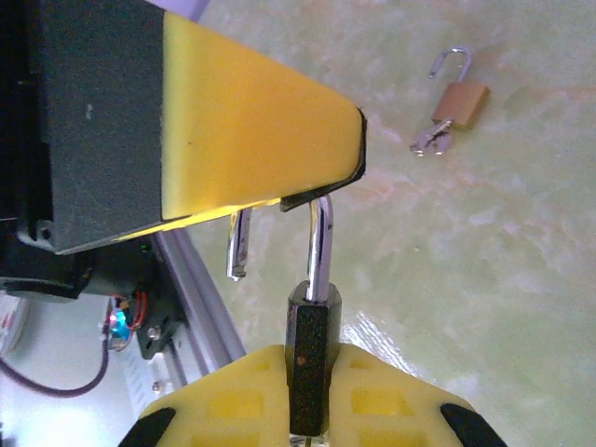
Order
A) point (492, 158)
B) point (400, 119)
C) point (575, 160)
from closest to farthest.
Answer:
point (575, 160)
point (492, 158)
point (400, 119)

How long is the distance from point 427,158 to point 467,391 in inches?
5.11

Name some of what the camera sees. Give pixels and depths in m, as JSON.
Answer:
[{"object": "brass padlock", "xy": [458, 101], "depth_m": 0.206}, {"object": "black padlock", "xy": [312, 326], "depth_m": 0.076}]

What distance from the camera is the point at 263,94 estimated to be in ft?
0.210

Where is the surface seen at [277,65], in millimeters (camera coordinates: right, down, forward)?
(-4, -28, 64)

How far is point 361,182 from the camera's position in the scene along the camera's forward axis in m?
0.249

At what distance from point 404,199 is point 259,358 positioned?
0.167 meters

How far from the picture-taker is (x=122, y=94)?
0.064 m

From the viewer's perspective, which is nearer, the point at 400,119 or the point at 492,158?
the point at 492,158

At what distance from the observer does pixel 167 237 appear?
0.406 m

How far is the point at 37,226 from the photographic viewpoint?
0.290 ft

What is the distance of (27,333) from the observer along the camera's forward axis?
67.3 cm

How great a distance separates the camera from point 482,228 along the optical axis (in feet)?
0.623

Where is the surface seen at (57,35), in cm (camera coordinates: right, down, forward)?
(-4.6, -3.6, 6.8)

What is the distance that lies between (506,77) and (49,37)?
21.5 centimetres

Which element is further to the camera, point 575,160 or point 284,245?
point 284,245

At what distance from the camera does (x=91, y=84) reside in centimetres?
6.7

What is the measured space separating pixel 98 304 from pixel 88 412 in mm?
138
